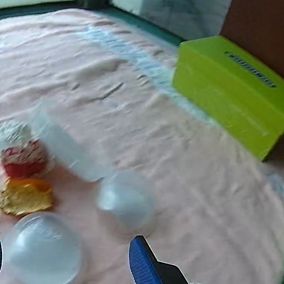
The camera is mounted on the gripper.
Prompt: Quick one: depth of the crumpled wrappers at pixel 22,158 (meters)?
Response: approx. 0.200 m

Prompt: What distance separates the crumpled wrappers at pixel 22,158 from the surface at 142,104 (meters)?
Response: approx. 0.221 m

Prompt: How far apart are the surface at 55,94 and the surface at 271,272 in real space, point to point (meters)?
Response: approx. 0.351 m

Prompt: What's the spatial distance between the surface at 78,221 and the surface at 51,252 (meters)?
Response: approx. 0.039 m

